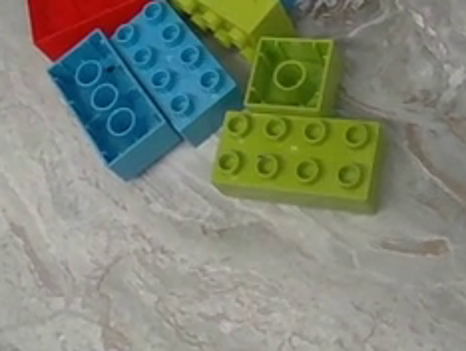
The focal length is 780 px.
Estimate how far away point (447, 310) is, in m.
0.279
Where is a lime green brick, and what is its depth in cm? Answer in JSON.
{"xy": [277, 156], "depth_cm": 30.5}
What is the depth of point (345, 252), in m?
0.300
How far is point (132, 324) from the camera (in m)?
0.320
